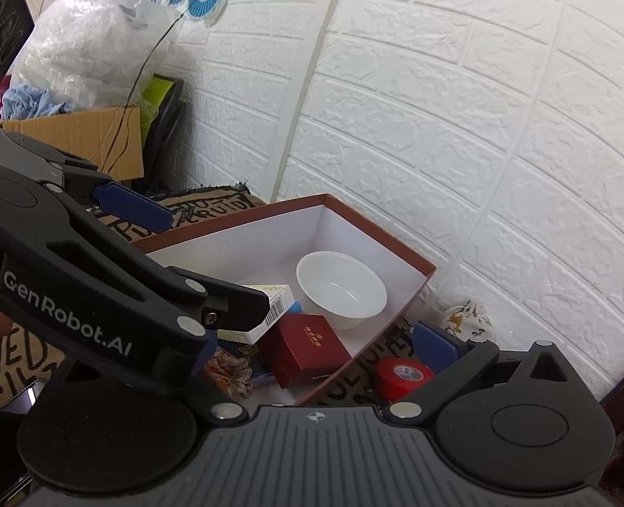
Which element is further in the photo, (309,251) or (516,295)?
(309,251)

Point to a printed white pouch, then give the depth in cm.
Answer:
(467,319), 33.3 cm

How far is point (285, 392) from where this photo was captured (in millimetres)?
265

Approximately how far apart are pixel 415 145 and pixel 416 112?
45mm

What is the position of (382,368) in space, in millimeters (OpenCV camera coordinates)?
(77, 126, 313)

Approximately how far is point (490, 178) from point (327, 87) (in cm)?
27.5

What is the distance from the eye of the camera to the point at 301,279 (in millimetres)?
364

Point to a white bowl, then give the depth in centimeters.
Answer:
[341, 288], 41.1 centimeters

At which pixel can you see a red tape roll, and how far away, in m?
(404, 376), 0.300 m

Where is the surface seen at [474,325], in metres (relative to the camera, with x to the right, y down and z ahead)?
(0.196, 0.088, 0.326)

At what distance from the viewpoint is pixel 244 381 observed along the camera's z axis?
238 mm

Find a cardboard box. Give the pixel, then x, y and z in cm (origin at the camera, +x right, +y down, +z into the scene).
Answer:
(88, 136), at (-45.8, -23.7, 46.6)

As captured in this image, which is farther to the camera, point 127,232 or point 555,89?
point 127,232

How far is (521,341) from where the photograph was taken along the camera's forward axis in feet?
1.07

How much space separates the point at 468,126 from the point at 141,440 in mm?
397

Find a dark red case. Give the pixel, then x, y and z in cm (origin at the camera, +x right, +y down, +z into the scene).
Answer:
[304,350], at (-0.7, 8.6, 26.3)

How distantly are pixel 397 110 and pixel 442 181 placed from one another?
0.11 metres

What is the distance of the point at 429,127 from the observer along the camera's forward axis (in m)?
0.35

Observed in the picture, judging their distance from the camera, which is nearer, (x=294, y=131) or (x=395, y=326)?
(x=395, y=326)

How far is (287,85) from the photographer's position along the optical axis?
46.9 cm

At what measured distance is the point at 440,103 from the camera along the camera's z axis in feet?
1.07

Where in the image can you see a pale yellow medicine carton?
(274, 301)

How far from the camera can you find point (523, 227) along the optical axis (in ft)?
0.98
